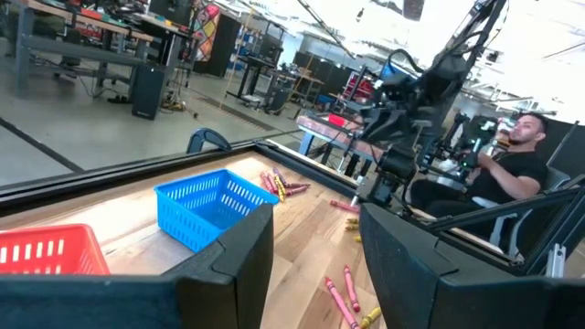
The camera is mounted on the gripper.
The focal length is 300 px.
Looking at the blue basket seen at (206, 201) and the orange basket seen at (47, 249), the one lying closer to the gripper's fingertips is the orange basket.
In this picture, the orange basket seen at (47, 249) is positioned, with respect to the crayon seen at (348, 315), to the left.
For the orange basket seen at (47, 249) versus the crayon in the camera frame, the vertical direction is up.
